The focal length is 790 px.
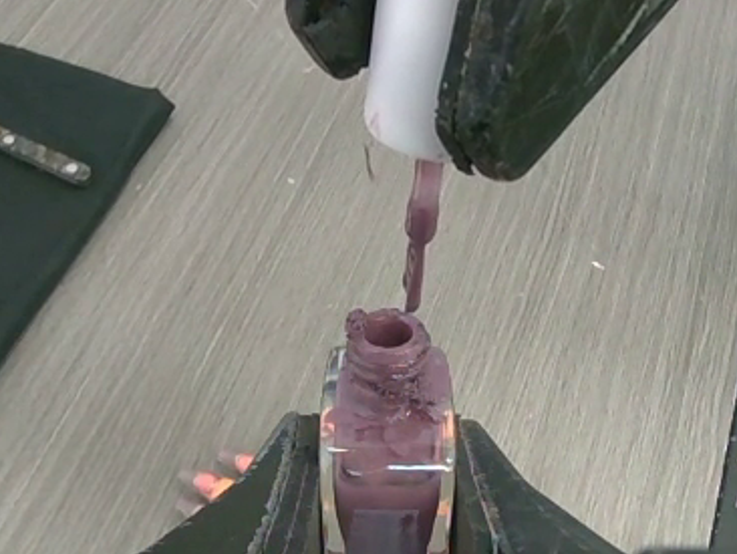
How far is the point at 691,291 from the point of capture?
18.47 inches

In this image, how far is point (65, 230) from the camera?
1.488 ft

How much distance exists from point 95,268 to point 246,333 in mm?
95

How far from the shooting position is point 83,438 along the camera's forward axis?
0.400m

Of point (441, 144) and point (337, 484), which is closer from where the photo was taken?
point (441, 144)

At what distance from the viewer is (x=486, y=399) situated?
0.423m

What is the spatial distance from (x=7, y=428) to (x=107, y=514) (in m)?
0.071

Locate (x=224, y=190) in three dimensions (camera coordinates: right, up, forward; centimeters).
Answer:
(-8.7, 5.2, 48.7)

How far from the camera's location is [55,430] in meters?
0.401

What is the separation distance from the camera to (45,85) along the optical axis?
51.1cm

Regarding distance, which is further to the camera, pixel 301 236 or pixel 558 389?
pixel 301 236

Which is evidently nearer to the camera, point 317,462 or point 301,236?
point 317,462

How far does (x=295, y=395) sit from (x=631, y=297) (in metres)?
0.207

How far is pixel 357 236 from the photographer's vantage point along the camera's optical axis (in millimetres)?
475

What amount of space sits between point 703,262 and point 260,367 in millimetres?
276

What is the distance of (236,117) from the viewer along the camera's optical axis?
1.700ft

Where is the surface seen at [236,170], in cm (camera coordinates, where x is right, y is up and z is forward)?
(-8.1, 6.5, 49.6)

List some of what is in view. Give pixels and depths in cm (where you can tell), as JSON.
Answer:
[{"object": "open purple polish bottle", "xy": [389, 484], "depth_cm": 11.2}, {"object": "brush", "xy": [417, 232]}]
